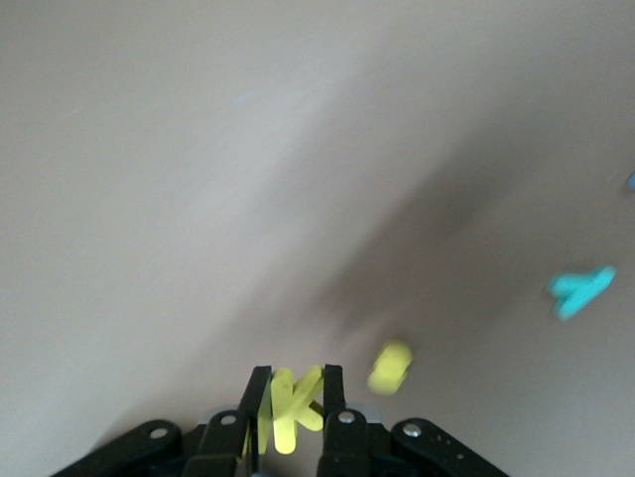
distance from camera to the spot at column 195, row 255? Estimated at 234 millimeters.
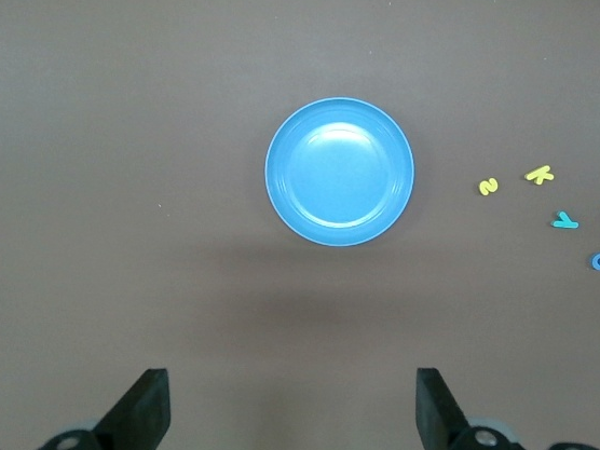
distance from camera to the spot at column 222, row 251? Estimated at 607 millimeters.
